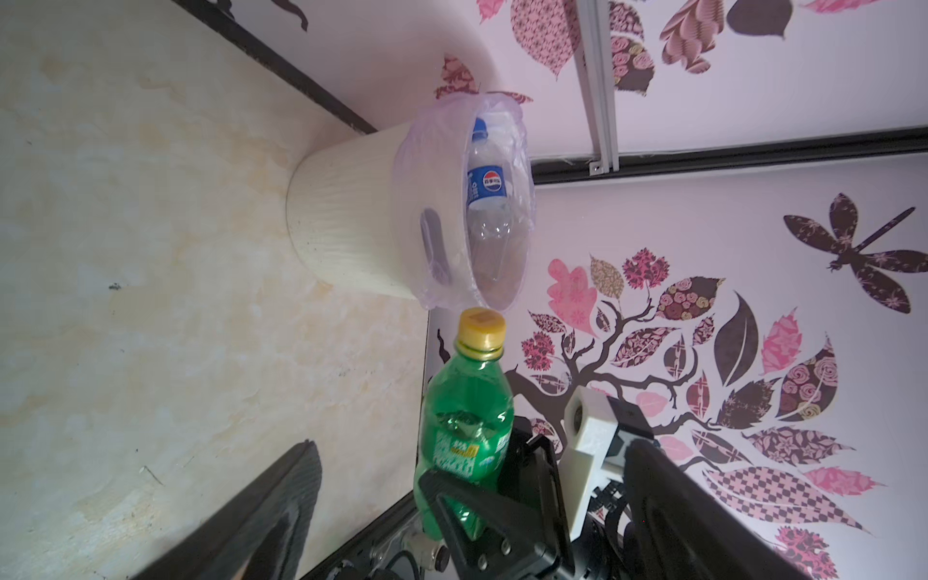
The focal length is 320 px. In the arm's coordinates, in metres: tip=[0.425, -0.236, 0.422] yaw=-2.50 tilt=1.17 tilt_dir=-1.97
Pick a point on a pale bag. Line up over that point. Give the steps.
Pale bag: at (427, 166)
Spot straight below the gripper: (20, 347)
Gap right in the picture ≈ 0.204 m
Gap up in the picture ≈ 0.166 m
Picture right, in the arm's axes = (cos(yaw), sin(yaw)) = (cos(-2.50), sin(-2.50)) = (-0.801, -0.598)
Picture up, in the arm's axes = (-sin(yaw), cos(yaw)) = (0.598, -0.801)
Move = gap right × picture right + gap up × picture up = 0.204 × (-0.801, -0.598) + 0.166 × (0.598, -0.801) = (-0.064, -0.255) m
Goal = tip + move = (0.425, -0.236) + (-0.064, -0.255) = (0.361, -0.491) m
Length of the move = √((-0.064)² + (-0.255)²) = 0.263 m
Lined up already (within 0.02 m)? 0.263 ≥ 0.02, so no
